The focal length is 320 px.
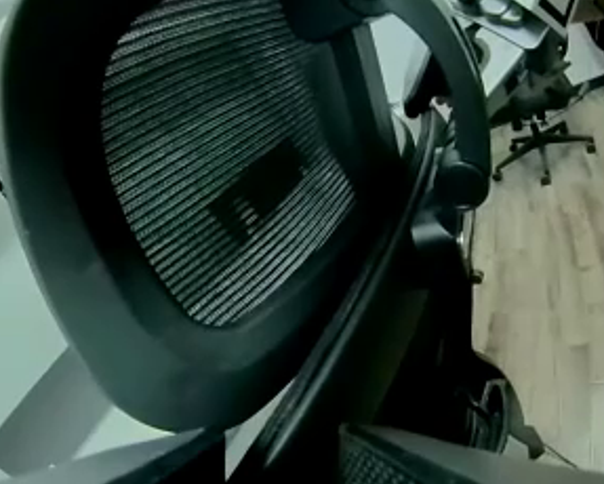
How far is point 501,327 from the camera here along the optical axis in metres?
1.176

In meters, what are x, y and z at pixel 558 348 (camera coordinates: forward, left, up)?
(0.960, -0.941, -0.356)

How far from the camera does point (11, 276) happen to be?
96.8 cm

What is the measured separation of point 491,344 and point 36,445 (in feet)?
5.527

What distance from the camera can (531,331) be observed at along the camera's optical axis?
3.542 ft

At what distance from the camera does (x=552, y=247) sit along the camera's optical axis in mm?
1317

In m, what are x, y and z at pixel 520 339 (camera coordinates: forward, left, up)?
(1.079, -0.853, -0.355)

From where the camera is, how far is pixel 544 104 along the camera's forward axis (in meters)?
1.495

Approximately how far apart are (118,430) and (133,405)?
0.910 m

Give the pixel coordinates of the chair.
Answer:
(205, 167)

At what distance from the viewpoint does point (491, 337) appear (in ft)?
3.828

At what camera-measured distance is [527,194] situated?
67.10 inches

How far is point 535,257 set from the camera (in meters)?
1.338

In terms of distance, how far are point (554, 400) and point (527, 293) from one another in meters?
0.507
